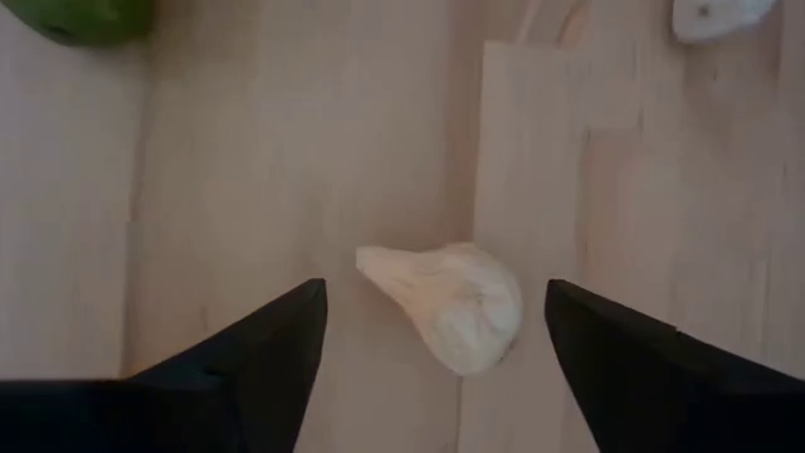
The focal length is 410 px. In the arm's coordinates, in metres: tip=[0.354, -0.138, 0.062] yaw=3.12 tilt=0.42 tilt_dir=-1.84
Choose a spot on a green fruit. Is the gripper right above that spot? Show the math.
Green fruit: pixel (79, 23)
Where the gripper would land: (417, 286)
Offset right in the image ≈ -0.117 m
Offset up in the image ≈ 0.092 m
Image right, in the arm's axes = (cos(yaw), sin(yaw)) = (cos(3.12), sin(3.12)) = (-1.000, 0.022)
Image up, in the arm's axes = (-sin(yaw), cos(yaw)) = (-0.022, -1.000)
Move = offset right * image right + offset up * image up = -0.117 * (-1.000, 0.022) + 0.092 * (-0.022, -1.000) = (0.115, -0.095) m
Target = tip + move = (0.354, -0.138) + (0.115, -0.095) = (0.469, -0.233) m
Distance to move = sqrt(0.115^2 + (-0.095)^2) = 0.149 m
Lined up (within 0.02 m)? 0.149 >= 0.02, so no
